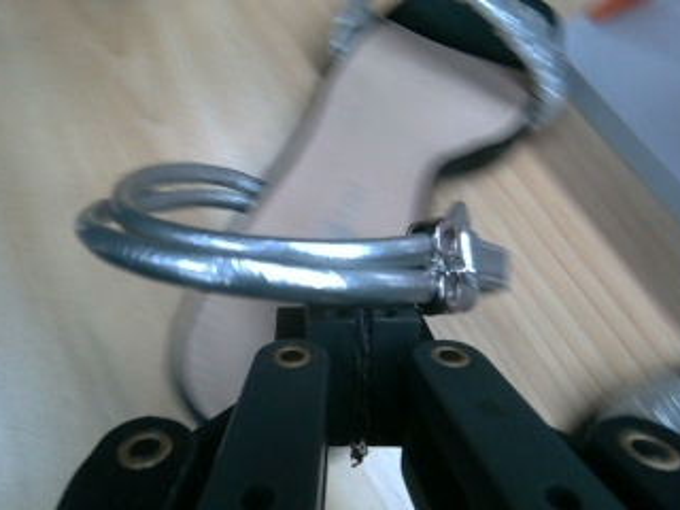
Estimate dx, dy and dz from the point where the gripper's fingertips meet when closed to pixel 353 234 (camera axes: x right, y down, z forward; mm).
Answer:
(5, -14, 68)

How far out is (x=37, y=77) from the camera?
0.179m

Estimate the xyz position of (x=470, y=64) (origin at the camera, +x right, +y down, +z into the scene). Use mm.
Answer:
(57, -84, 209)

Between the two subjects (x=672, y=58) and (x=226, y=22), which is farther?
(x=672, y=58)

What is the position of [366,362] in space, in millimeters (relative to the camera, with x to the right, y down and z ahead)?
(4, 18, 79)

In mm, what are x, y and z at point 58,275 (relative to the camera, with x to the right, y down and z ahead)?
(-98, 7, 153)

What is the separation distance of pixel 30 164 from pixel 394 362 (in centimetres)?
16.1

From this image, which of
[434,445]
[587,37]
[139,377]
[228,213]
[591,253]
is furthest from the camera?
[587,37]

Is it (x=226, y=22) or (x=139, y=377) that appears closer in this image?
(x=139, y=377)

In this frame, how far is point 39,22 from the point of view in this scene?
18.9cm

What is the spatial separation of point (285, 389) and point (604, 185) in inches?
8.04

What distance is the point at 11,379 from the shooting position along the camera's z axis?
5.44 inches

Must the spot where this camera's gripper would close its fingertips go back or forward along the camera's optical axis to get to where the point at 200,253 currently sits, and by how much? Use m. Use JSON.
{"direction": "back", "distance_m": 0.031}

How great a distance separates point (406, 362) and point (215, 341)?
7.4cm

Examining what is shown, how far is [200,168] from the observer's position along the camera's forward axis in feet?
0.566

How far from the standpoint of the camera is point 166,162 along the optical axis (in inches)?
6.93

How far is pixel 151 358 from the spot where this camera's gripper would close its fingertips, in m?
0.078

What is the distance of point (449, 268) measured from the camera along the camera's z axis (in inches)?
3.42

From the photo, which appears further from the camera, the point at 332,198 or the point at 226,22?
the point at 226,22

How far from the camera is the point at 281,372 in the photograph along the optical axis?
0.068 metres

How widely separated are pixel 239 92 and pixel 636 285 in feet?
0.607

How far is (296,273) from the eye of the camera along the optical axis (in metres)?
0.082

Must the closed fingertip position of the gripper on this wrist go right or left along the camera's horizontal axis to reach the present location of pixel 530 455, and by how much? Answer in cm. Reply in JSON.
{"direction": "right", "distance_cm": 2.1}

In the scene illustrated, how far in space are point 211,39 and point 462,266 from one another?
0.173 meters

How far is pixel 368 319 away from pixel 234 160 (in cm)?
12.3

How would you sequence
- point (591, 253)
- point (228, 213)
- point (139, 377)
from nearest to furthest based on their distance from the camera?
point (139, 377), point (228, 213), point (591, 253)

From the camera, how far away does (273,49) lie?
0.683 ft
